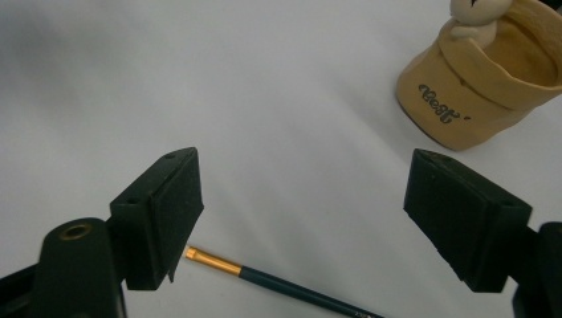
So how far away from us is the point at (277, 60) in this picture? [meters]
0.249 metres
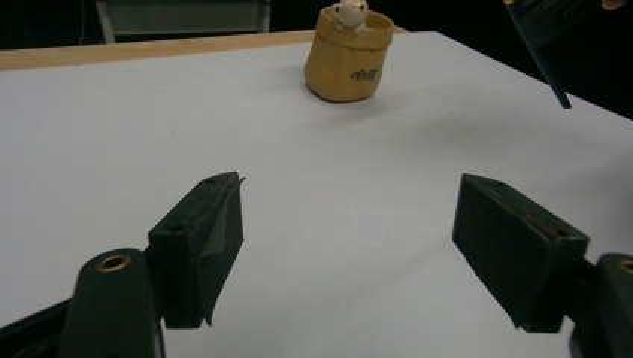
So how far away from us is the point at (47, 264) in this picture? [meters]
0.168 metres
